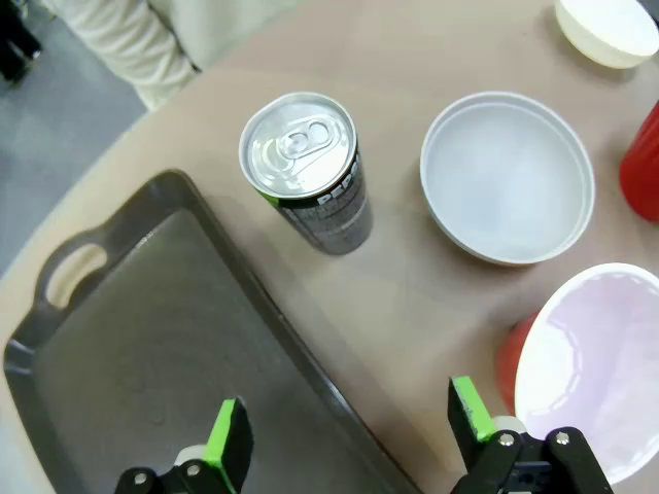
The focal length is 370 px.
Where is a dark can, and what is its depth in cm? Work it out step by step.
Position in the image: (299, 153)
Endpoints: (277, 209), (355, 131)
Apparent size = √((355 − 277)² + (209 − 131)²) = 110 px
True size ≈ 4.5 cm
Distance = focal length × true size ÷ apparent size = 370 × 4.5 ÷ 110 = 15.1 cm
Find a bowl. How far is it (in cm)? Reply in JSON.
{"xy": [509, 182], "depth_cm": 22.6}
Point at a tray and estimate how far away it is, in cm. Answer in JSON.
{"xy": [119, 376], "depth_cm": 25.6}
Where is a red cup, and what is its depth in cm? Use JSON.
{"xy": [639, 170], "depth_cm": 18.9}
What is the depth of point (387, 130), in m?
0.262
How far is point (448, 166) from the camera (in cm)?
22.4
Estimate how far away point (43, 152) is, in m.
1.437
